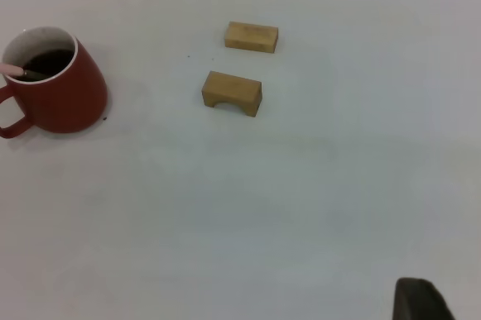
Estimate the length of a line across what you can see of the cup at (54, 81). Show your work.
Actual size ≈ 11.0 cm
Opposite edges: (54, 27), (54, 132)
Size in the image = 132 - 27 = 105 px
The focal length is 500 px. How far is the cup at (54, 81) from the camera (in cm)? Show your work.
Distance = focal length * actual size / size in the image = 500 * 11.0 / 105 = 52.4 cm
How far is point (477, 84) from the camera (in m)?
0.59
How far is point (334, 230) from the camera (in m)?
0.51
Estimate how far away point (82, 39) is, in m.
0.63
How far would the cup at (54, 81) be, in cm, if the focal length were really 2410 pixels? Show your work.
Distance = focal length * actual size / size in the image = 2410 * 11.0 / 105 = 252.5 cm
